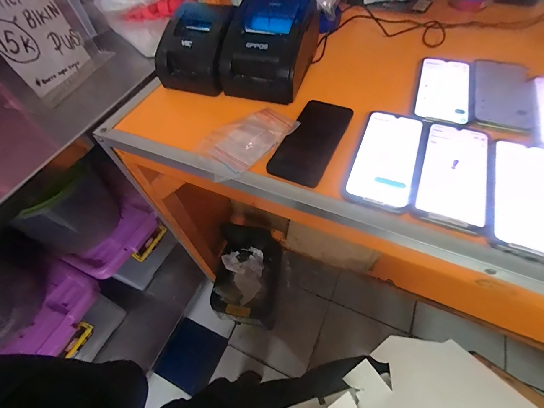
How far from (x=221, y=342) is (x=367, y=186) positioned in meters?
1.070

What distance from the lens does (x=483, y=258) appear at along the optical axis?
0.964ft

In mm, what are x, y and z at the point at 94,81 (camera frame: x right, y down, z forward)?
(-363, -250, 561)

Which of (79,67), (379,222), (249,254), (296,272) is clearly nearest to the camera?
(379,222)

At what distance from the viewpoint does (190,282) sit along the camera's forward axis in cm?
110.8

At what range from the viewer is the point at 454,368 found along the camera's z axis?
0.393 meters

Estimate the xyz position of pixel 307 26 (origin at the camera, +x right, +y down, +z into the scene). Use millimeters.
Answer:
(56, -280, 431)

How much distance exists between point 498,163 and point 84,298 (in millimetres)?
993

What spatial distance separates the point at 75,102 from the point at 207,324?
84.1cm

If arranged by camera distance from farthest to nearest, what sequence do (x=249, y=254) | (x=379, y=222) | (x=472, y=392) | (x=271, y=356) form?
(x=271, y=356) → (x=249, y=254) → (x=472, y=392) → (x=379, y=222)

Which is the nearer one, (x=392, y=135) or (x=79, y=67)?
(x=392, y=135)

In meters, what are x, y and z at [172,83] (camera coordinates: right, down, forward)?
(-0.176, -0.211, 0.482)

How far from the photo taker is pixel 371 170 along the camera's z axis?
35.3 centimetres

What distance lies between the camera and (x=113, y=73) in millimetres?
593

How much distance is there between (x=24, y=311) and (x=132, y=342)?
0.358 meters

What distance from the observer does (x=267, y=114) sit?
0.428 m

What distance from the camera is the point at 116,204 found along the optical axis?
3.337 feet

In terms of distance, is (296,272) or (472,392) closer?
(472,392)

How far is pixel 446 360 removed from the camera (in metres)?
0.403

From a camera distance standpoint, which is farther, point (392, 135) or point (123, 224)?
point (123, 224)

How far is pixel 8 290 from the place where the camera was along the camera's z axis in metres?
0.707

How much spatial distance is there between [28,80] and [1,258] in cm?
53.3

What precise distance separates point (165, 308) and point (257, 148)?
90.0 centimetres
